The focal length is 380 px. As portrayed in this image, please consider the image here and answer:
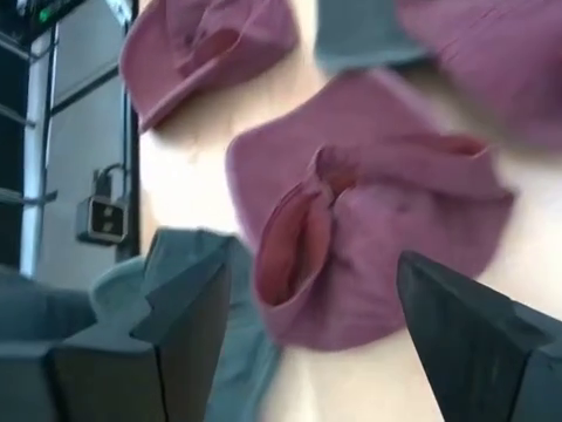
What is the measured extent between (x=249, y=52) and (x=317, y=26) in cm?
6.9

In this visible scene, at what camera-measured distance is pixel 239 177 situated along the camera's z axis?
322 mm

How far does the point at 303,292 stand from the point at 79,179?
2003 millimetres

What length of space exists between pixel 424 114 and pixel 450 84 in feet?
0.189

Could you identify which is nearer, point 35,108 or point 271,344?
point 271,344

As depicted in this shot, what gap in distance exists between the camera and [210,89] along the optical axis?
413mm

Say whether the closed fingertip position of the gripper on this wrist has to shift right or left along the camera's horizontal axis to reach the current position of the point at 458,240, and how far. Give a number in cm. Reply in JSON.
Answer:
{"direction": "right", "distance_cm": 10.8}

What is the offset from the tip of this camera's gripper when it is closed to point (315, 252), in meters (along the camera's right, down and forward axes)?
(0.015, 0.012, 0.169)

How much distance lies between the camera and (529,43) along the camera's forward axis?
0.232 m

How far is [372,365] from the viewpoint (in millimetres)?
280

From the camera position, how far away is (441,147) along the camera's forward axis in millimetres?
254

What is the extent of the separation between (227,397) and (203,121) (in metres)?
0.284

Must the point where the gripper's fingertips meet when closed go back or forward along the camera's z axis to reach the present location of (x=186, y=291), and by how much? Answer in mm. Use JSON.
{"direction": "back", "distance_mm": 31}

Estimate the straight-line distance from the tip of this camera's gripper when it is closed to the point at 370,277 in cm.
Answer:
15.9

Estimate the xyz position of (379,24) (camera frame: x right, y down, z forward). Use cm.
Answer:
(8.2, -15.4, 31.1)

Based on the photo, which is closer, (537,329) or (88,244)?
(537,329)

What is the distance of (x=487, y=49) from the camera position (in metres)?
0.243

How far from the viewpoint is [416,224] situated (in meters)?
0.252

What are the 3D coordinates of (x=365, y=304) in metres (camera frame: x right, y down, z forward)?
(0.058, 0.064, 0.260)

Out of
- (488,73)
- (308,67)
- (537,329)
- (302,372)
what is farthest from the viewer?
(308,67)

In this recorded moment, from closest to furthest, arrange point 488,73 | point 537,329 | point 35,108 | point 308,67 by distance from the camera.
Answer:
1. point 537,329
2. point 488,73
3. point 308,67
4. point 35,108

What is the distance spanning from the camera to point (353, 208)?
272 mm

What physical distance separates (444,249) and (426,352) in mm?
177

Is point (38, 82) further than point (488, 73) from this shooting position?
Yes

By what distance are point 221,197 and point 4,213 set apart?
7.089 feet

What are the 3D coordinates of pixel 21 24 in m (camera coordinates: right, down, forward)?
(-0.441, -0.318, 0.637)

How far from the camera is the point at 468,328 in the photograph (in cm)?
7.1
